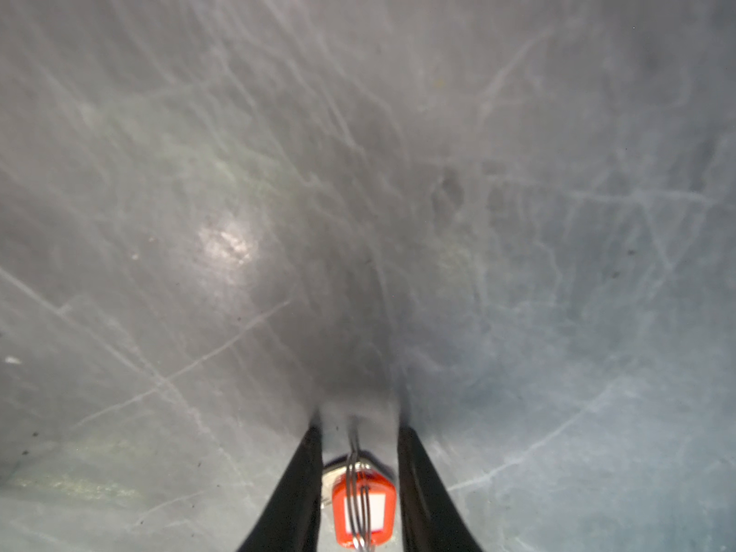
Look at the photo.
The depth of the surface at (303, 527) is 7cm.
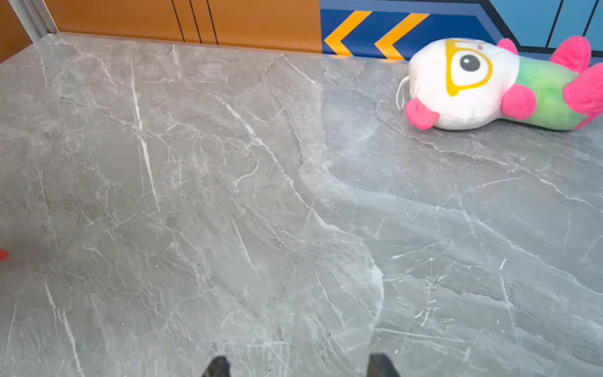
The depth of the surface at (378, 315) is 30cm.
